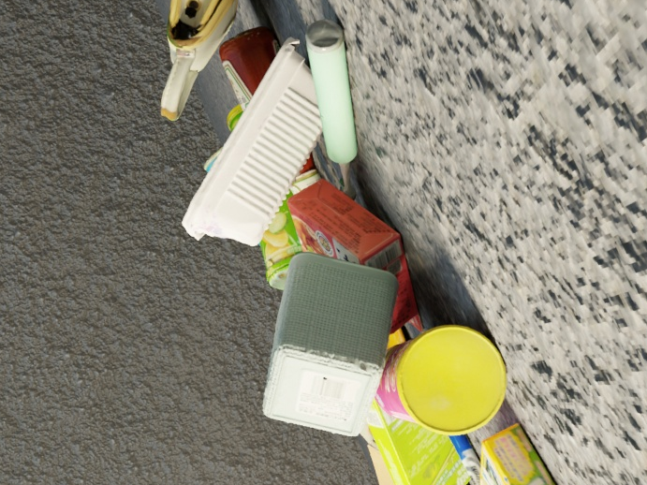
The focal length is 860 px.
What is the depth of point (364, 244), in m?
0.74
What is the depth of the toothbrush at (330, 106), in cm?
67.5
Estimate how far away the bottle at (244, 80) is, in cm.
87.4
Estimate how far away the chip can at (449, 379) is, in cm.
65.4
